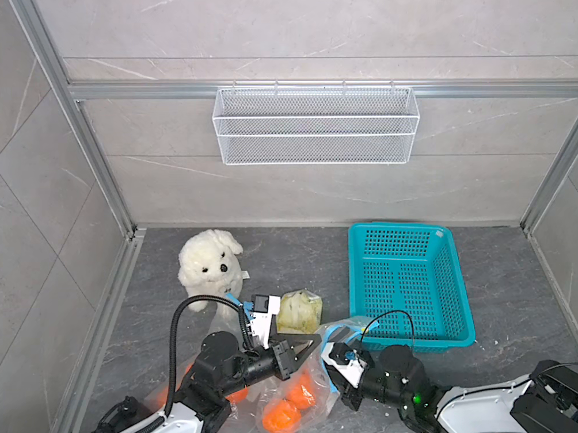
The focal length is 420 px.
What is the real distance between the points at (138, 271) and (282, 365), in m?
0.631
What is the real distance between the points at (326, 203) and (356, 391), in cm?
60.7
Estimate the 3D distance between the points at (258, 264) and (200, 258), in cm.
26.3
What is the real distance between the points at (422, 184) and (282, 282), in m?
0.468
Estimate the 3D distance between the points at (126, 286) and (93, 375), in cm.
24.4
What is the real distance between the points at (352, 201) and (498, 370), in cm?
57.6
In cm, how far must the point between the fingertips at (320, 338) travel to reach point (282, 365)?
10.8
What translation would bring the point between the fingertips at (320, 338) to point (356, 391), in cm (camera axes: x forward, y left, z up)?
0.6, -6.6, -9.9
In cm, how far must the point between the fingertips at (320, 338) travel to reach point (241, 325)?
16.3
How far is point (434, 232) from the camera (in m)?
1.092
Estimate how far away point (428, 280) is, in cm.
109.9
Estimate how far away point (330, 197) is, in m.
1.198
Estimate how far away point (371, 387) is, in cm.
75.5
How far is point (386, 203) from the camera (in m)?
1.218
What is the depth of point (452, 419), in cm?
63.4
